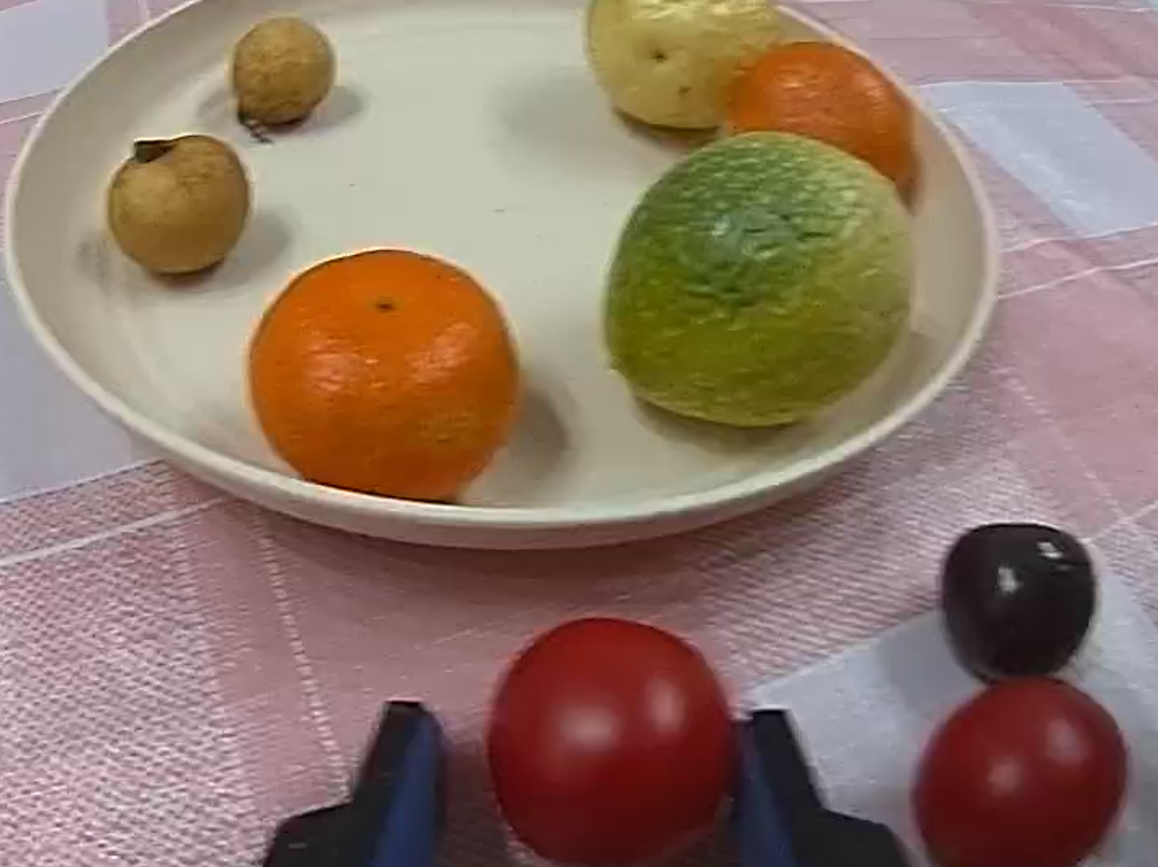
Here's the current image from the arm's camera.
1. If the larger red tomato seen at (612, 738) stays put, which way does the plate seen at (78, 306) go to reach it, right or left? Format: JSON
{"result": "right"}
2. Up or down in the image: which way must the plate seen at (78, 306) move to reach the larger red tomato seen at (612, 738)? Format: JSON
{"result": "down"}
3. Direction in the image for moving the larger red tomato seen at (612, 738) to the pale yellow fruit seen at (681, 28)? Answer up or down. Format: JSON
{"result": "up"}
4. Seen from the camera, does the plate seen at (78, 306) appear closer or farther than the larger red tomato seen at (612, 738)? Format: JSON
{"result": "farther"}
